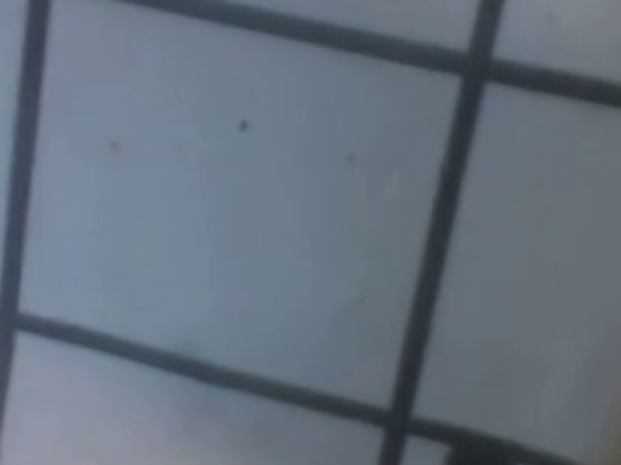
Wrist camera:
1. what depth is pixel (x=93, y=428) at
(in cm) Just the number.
17.7
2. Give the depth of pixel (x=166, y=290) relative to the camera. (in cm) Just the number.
17.0
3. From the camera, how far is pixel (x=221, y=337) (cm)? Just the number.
17.0
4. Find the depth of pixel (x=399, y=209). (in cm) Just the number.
15.9
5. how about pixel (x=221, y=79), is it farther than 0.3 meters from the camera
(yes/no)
No.
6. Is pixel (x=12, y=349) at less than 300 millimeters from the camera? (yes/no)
Yes.
